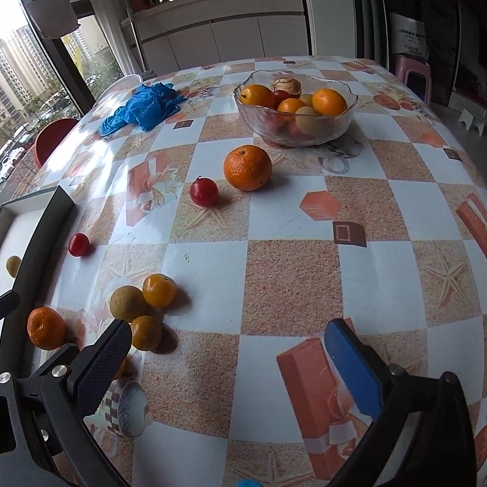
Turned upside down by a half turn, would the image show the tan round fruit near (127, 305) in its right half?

yes

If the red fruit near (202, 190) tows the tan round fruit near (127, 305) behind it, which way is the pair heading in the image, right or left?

right

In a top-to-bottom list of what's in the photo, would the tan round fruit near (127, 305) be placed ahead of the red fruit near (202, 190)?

no

